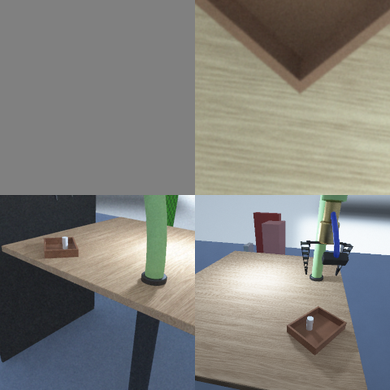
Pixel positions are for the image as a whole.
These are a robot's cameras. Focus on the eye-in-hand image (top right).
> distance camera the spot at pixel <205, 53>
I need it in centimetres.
36.5 cm
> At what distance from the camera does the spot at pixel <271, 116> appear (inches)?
15.5 in
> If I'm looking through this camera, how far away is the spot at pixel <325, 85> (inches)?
14.7 in
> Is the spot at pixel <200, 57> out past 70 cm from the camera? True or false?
false
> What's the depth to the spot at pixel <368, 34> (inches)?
12.1 in
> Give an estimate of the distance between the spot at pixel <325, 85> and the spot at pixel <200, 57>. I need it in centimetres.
9.6 cm
